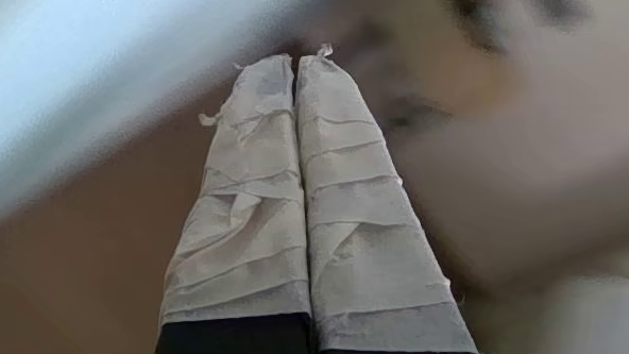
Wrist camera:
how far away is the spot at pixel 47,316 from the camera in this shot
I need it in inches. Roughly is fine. Looks like 48 inches.
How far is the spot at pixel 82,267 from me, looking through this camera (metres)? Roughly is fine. Approximately 1.32 metres.
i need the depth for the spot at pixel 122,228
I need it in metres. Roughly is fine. The spot at pixel 122,228 sits about 1.37 metres away.
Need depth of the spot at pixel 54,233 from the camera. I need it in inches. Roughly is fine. Around 51 inches.
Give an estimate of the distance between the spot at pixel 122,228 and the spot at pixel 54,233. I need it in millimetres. It's about 134 millimetres.
